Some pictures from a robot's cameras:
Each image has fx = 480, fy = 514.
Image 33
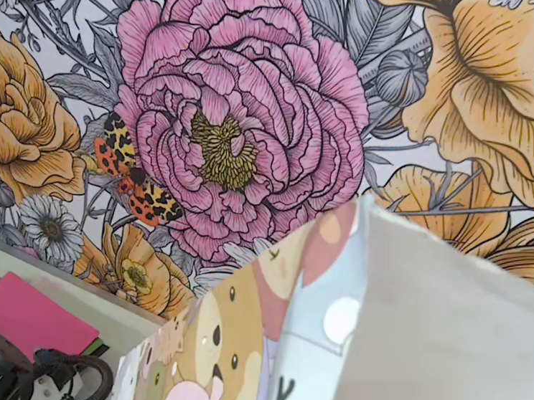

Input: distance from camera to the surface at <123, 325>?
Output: Around 76.0 centimetres.
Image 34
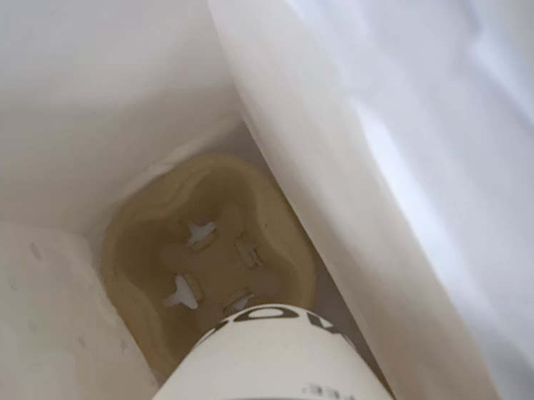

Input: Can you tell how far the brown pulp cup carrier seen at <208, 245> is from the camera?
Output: Depth: 26.8 centimetres.
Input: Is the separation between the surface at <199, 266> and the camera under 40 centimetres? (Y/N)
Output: Y
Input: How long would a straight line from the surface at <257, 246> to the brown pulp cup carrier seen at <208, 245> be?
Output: Close to 2.8 centimetres.
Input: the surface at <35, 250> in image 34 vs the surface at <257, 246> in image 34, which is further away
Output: the surface at <257, 246> in image 34
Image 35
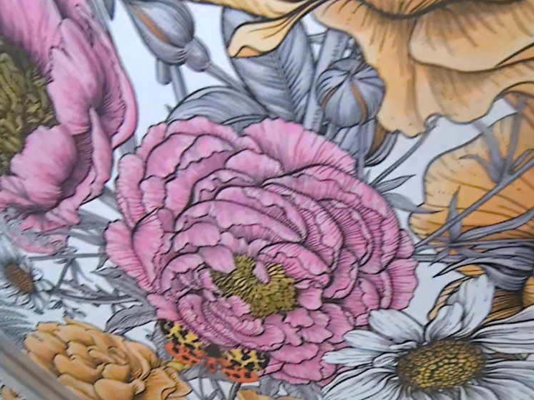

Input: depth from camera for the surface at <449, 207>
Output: Roughly 41.9 centimetres.
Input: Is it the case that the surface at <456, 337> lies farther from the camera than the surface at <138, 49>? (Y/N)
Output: Y
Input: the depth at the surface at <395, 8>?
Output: Its depth is about 35.5 centimetres.
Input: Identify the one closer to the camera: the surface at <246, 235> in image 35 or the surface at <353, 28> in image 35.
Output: The nearer one is the surface at <353, 28> in image 35.
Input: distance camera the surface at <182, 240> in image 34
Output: Looks like 26.4 centimetres.
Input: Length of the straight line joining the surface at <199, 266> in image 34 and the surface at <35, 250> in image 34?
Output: The distance is about 9.7 centimetres.
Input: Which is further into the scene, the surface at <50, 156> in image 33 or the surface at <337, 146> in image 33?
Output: Looks like the surface at <50, 156> in image 33.
